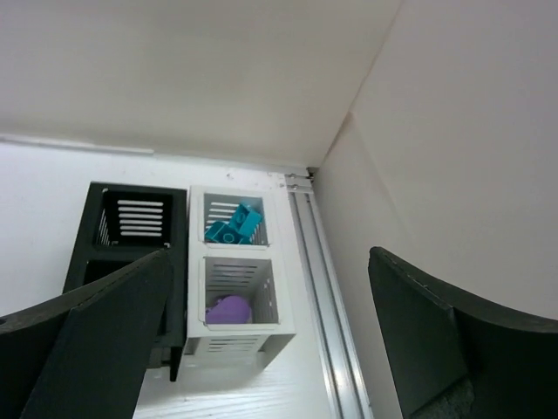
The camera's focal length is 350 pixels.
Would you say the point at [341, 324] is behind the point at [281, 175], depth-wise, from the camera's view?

No

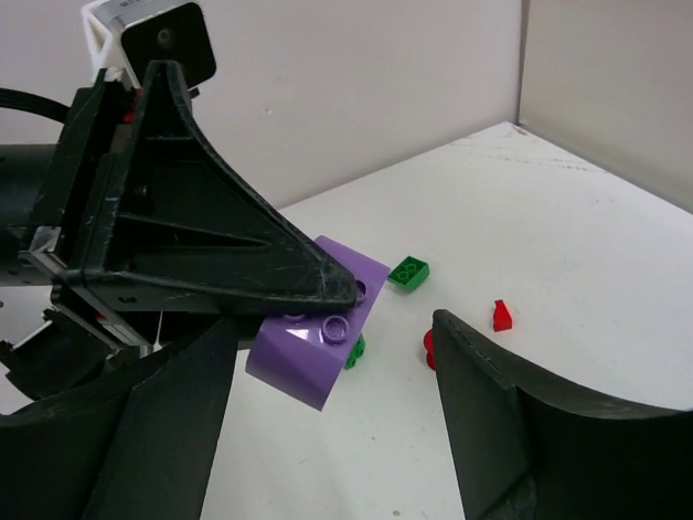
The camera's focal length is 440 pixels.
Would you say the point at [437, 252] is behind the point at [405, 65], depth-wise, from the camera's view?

No

